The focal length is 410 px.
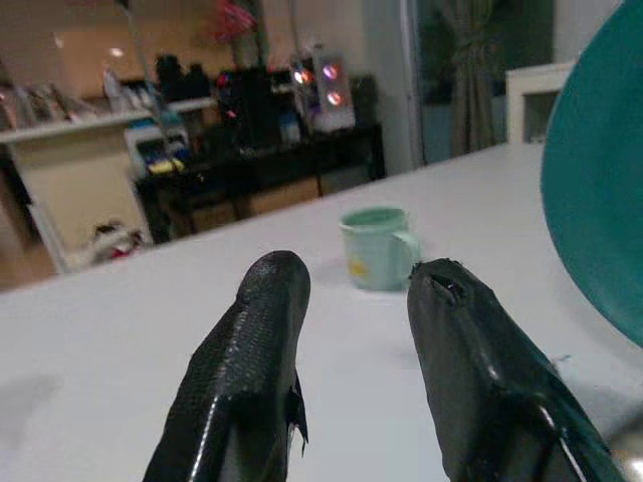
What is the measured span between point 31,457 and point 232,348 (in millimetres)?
371

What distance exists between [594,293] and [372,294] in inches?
9.84

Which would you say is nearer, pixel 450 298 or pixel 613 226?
pixel 450 298

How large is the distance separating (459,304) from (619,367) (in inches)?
12.45

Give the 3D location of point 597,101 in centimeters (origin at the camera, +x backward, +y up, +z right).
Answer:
(-24.2, 8.3, 16.2)

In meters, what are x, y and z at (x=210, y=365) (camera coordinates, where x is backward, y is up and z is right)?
(-0.061, -0.018, -0.017)

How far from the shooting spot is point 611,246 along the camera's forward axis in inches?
9.91

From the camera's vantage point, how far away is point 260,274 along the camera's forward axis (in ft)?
0.281

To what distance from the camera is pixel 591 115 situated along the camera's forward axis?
0.801ft

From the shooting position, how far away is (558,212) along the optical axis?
256 millimetres

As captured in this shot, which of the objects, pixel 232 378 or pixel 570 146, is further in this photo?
pixel 570 146

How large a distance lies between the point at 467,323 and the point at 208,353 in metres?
0.043

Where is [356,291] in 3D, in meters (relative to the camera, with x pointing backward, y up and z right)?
(-0.484, -0.060, 0.037)

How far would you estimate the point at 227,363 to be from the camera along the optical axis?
61 mm

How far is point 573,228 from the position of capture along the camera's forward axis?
0.255 meters

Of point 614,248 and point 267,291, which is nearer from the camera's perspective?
point 267,291

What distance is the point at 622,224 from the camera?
249 mm

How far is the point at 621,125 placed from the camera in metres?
0.241

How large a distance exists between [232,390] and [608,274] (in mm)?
270

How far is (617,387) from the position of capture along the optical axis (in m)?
0.289

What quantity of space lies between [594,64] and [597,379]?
0.218 m
